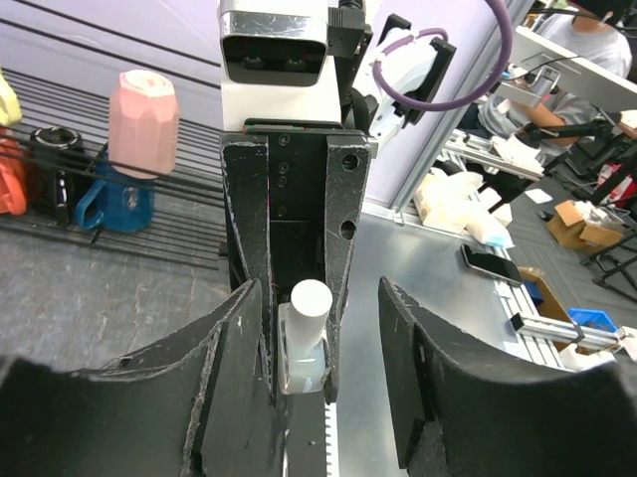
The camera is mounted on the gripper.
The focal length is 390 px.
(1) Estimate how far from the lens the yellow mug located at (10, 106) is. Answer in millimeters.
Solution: The camera is separated from the yellow mug located at (10, 106) by 444 mm.
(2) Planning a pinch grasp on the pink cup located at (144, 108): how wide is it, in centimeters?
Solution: The pink cup located at (144, 108) has a width of 8 cm.
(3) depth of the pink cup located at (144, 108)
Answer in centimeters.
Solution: The depth of the pink cup located at (144, 108) is 44 cm.
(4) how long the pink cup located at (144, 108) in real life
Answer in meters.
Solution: End to end, the pink cup located at (144, 108) spans about 0.13 m.
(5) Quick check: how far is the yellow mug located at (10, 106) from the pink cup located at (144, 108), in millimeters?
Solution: The distance from the yellow mug located at (10, 106) to the pink cup located at (144, 108) is 157 mm.
